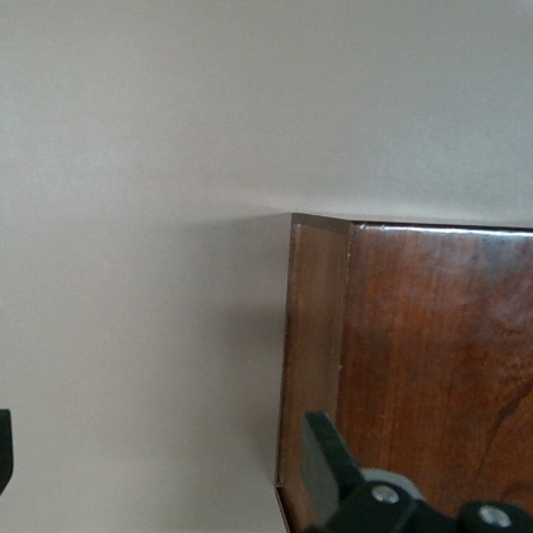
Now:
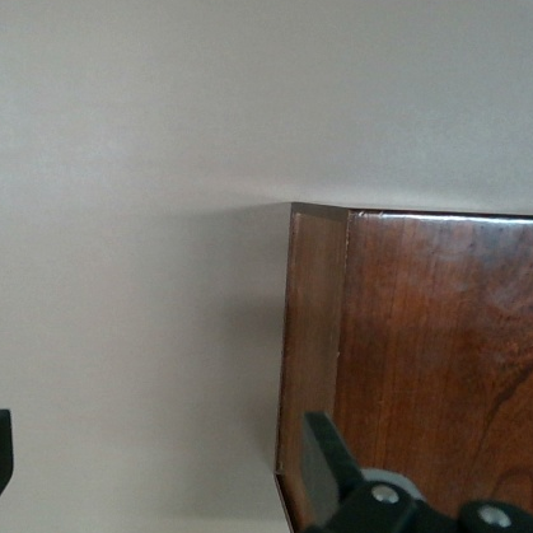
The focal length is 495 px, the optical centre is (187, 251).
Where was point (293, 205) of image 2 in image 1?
[293, 216]
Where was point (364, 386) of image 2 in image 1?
[366, 399]
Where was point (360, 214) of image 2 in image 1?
[362, 226]
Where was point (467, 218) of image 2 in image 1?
[469, 230]
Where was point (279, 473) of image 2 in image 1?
[279, 486]
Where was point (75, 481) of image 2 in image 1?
[74, 493]
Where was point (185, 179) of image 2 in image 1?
[185, 190]
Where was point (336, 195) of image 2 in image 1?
[337, 206]
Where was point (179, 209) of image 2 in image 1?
[180, 219]
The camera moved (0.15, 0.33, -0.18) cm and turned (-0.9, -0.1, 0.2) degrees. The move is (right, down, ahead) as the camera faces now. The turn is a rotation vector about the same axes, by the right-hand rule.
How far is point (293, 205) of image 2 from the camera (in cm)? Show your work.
Match in image 1: (293, 216)
Lens distortion: small
With the camera's turn undone = (293, 216) rotated by (0.9, 0.1, -0.2) degrees = (294, 208)
Parallax in y = 208 − 205 = 3 px, too small to triangulate
Depth by eye ≈ 57.8 cm
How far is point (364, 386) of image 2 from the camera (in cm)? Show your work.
Match in image 1: (366, 399)
Lens distortion: small
With the camera's turn undone = (366, 399) rotated by (0.9, 0.1, -0.2) degrees = (367, 390)
Parallax in y = 390 − 386 = 4 px, too small to triangulate
Depth by eye ≈ 38.8 cm
